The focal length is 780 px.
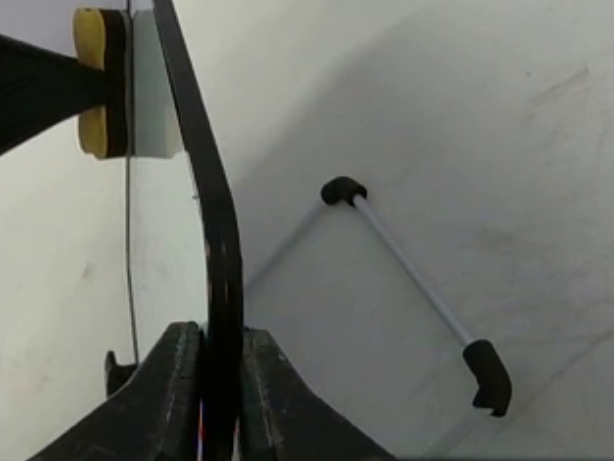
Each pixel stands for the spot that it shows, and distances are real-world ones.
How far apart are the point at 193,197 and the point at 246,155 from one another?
12.18 inches

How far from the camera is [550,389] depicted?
0.860 ft

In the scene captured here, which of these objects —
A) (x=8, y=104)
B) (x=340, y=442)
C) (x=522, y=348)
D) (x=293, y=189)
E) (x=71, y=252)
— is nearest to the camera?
(x=340, y=442)

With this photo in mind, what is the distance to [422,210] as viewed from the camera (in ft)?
1.106

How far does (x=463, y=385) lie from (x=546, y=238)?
0.061 m

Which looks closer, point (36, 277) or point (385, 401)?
point (385, 401)

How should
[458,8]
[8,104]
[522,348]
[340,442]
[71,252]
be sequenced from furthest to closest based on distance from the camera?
[71,252] → [458,8] → [8,104] → [522,348] → [340,442]

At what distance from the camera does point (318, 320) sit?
350 millimetres

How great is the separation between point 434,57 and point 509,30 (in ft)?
0.128

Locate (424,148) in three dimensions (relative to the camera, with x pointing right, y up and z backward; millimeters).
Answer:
(52, 37, -353)

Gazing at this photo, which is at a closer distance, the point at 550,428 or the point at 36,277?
the point at 550,428

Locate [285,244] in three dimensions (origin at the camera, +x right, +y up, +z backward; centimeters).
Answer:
(-1.2, -0.7, -39.1)

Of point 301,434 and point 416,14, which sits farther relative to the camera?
point 416,14

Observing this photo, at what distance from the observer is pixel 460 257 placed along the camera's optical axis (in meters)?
0.312

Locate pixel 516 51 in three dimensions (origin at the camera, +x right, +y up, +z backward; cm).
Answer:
(8.8, 7.6, -34.0)

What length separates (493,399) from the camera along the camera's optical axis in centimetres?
27.3

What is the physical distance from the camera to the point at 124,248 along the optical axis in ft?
1.680

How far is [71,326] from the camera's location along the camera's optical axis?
516mm

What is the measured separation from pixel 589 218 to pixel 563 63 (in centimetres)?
7.3

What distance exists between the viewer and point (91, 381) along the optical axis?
467mm

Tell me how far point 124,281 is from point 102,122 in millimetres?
153

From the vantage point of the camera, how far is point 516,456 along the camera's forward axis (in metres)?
0.259

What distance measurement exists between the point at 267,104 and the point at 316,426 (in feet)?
1.258
